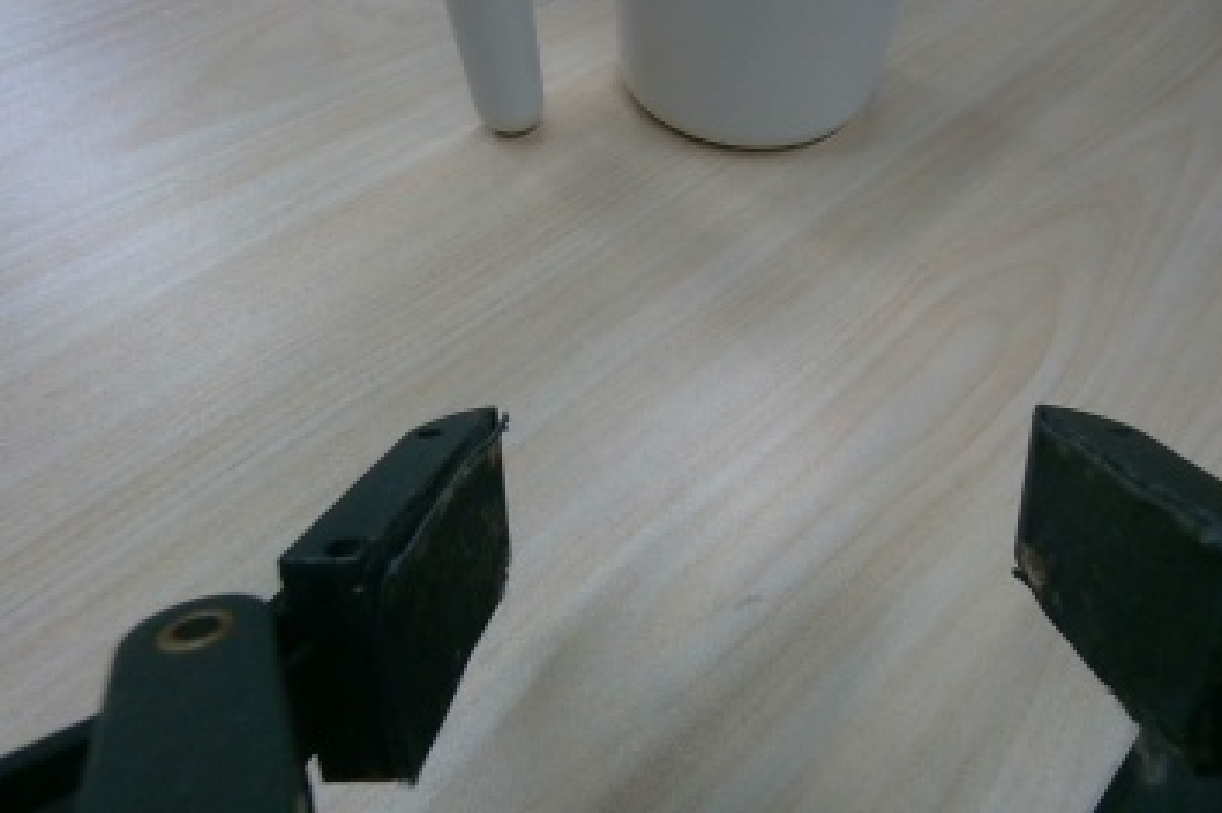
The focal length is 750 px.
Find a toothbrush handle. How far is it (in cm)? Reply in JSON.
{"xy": [496, 50], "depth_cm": 16.9}
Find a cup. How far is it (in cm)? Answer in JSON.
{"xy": [759, 64], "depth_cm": 17.2}
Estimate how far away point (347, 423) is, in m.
0.142
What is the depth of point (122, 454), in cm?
13.5
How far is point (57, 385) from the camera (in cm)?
14.2
